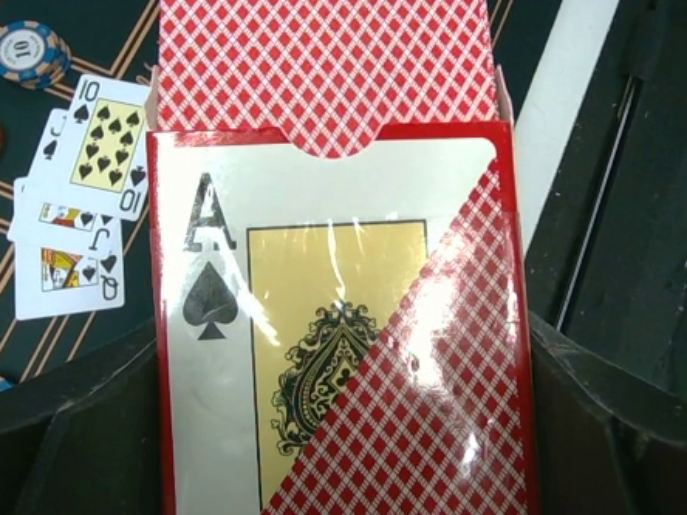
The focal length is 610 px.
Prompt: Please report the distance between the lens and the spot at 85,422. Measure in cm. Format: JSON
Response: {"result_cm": 7.7}

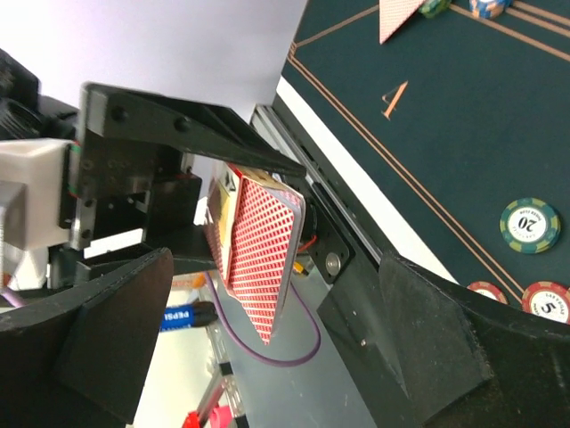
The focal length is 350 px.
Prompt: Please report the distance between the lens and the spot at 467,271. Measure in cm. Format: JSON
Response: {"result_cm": 31.9}

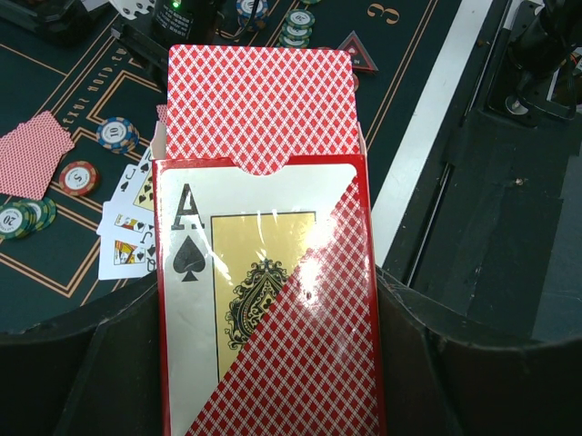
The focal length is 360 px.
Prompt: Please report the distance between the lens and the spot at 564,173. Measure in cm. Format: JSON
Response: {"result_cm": 43.0}

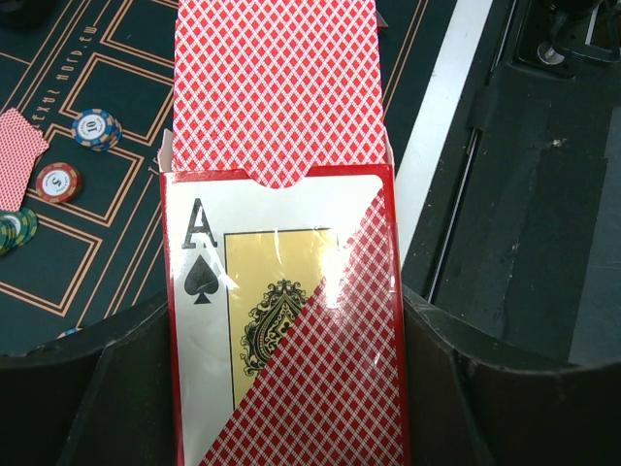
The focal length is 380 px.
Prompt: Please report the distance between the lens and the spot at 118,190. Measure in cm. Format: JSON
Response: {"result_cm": 37.9}

